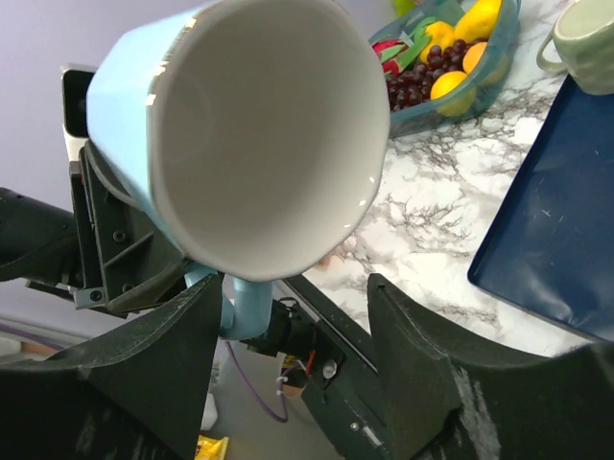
Suppose the planner mirrors the frame horizontally. Which side, right or left, holds the dark blue tray at 544,258?
[A] right [B] left
Answer: B
If an object at the centre and the dark blue tray at 544,258 were listed from right to left, would the dark blue tray at 544,258 be listed after or before the centre object?
[A] before [B] after
Answer: A
